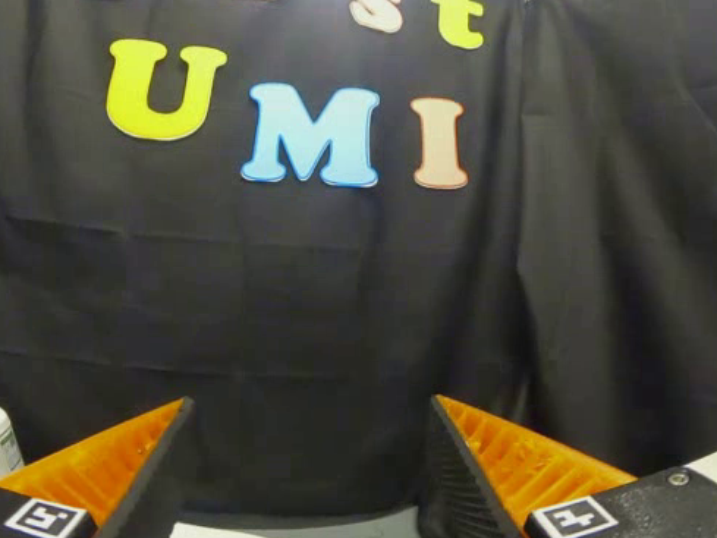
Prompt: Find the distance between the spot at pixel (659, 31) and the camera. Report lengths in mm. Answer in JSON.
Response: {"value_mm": 974}

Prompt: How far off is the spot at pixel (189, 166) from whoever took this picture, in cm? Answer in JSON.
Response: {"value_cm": 117.2}

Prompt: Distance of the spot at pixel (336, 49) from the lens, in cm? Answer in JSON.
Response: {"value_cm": 129.9}

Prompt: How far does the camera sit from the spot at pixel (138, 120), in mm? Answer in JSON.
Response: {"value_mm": 1125}

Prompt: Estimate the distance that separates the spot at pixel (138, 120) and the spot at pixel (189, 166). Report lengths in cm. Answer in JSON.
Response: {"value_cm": 20.7}

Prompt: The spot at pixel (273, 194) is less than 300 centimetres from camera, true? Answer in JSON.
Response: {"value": true}

